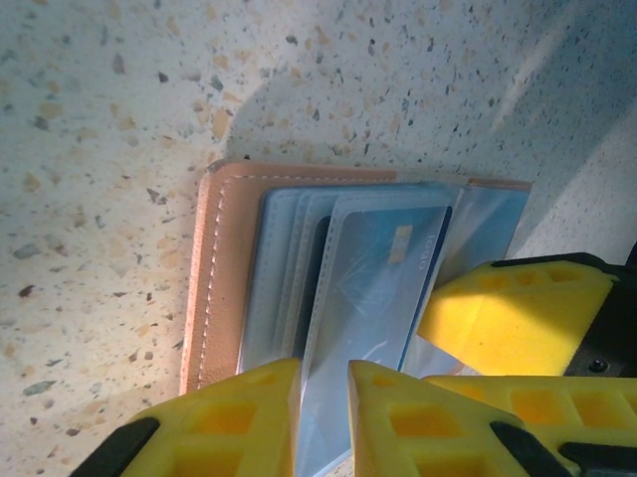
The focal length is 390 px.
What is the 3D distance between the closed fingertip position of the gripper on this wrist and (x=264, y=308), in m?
0.02

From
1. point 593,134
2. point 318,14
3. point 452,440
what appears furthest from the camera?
point 593,134

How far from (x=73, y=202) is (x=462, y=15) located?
4.45 inches

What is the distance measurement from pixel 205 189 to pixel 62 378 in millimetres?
45

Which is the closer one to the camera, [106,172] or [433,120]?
[106,172]

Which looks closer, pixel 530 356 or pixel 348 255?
pixel 348 255

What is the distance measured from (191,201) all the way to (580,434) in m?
0.09

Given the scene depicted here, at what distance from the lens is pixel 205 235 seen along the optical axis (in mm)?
79

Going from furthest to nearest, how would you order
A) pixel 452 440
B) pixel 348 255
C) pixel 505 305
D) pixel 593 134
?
pixel 593 134 > pixel 505 305 > pixel 348 255 > pixel 452 440

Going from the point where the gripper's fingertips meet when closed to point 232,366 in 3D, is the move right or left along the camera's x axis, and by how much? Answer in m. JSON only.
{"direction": "left", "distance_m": 0.023}

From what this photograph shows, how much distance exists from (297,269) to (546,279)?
0.09 m

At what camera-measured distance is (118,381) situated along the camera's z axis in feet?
0.26

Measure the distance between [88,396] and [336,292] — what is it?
0.06m

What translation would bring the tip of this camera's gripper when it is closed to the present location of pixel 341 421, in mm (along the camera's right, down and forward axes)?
(7, 34, 50)

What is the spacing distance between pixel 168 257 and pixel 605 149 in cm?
30.3

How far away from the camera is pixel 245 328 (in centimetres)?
9.4

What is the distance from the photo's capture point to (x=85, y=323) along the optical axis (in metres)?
0.07

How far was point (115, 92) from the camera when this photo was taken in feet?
0.20

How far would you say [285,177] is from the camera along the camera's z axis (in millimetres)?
89

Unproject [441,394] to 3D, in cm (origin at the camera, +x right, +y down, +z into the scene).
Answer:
(2.3, 2.9, 7.1)

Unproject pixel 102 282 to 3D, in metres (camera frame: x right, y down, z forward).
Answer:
(-0.040, 0.008, 0.071)

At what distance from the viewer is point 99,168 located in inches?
2.52

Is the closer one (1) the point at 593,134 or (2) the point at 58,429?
(2) the point at 58,429

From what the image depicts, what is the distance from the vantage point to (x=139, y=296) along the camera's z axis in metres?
0.08

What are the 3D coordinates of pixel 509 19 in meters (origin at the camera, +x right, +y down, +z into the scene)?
(0.064, -0.074, 0.129)

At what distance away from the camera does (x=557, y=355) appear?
132 millimetres

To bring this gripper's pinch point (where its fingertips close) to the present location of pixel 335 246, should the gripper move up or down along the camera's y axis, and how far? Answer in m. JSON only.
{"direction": "up", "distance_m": 0.032}
